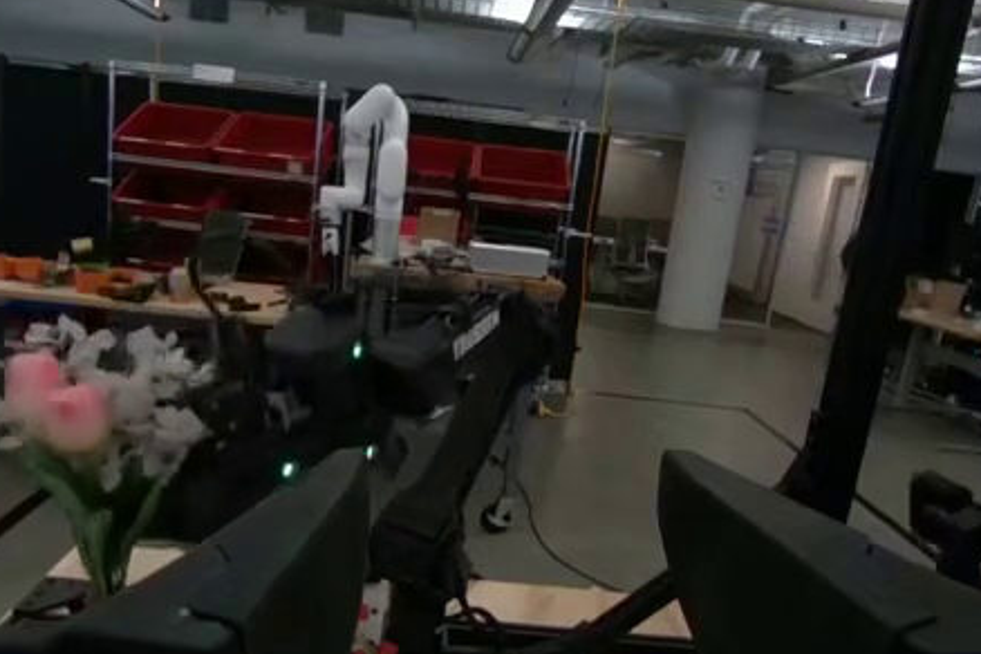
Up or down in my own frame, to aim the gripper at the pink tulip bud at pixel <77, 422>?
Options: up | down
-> down
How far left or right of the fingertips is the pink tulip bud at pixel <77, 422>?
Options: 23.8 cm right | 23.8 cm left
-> 23.8 cm left
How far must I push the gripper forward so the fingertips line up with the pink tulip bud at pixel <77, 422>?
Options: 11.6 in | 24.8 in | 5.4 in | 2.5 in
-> 11.6 in
